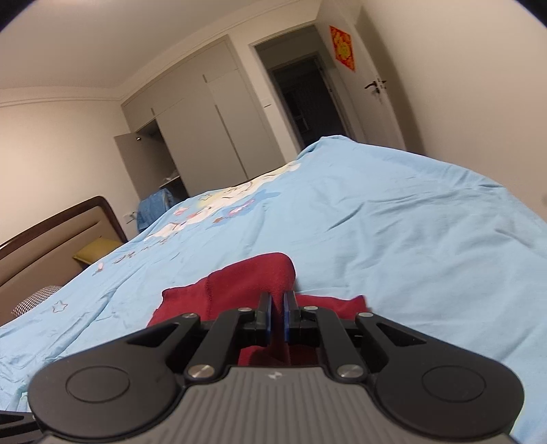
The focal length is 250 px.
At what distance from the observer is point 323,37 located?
216.0cm

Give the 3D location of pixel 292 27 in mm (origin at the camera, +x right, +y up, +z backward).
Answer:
(204, 2471, -2232)

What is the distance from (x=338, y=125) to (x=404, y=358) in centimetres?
447.0

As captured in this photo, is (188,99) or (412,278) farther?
(188,99)

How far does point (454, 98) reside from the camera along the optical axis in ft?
4.12

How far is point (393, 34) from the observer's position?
1500 millimetres

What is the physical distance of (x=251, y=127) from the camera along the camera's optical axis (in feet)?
9.03

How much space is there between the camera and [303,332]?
0.09 meters

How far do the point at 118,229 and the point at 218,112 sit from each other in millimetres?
1742

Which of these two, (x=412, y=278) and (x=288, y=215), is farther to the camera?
(x=288, y=215)

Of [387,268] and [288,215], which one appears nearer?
[387,268]

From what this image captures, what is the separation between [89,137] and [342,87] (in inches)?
143.92

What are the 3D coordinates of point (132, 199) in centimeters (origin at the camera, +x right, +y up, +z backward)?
(-175.2, 44.5, -274.3)

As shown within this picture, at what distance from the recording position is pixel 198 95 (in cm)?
266.1

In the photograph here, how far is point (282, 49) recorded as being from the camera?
309.4cm

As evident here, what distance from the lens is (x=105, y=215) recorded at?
6.787 feet

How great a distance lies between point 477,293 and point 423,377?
0.16 metres

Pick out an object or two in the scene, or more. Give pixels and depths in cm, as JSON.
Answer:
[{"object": "bed", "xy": [410, 222], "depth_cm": 29.4}]
